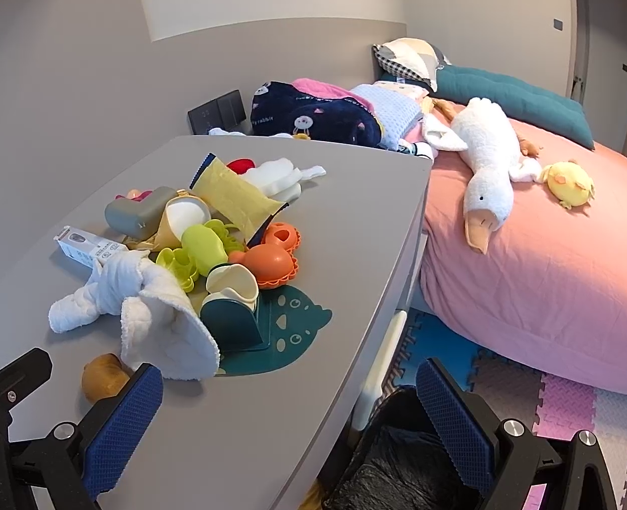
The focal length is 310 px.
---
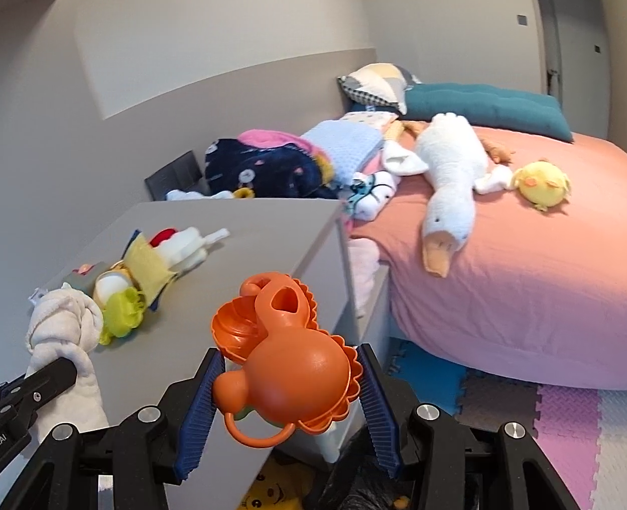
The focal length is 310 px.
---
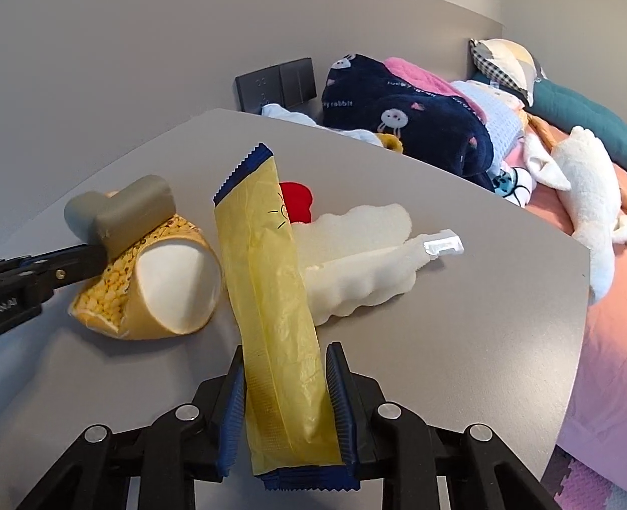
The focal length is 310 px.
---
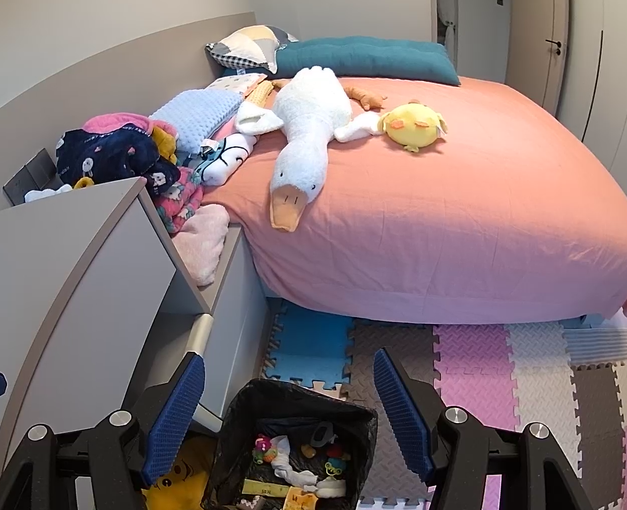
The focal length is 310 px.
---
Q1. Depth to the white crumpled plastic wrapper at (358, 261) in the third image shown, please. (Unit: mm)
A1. 143 mm or so.

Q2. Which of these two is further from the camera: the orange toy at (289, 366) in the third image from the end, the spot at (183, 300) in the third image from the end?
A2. Looks like the spot at (183, 300) in the third image from the end.

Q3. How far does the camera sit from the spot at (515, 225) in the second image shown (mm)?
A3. That's 763 mm.

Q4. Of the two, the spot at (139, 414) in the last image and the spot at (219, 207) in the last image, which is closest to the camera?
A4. It looks like the spot at (139, 414) in the last image is nearer.

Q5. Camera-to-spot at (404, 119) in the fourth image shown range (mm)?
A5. It's 896 mm away.

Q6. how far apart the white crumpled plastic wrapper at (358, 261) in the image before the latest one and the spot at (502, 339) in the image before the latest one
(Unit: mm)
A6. Approximately 93 mm.

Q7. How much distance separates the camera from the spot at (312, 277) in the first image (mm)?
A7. Roughly 248 mm.

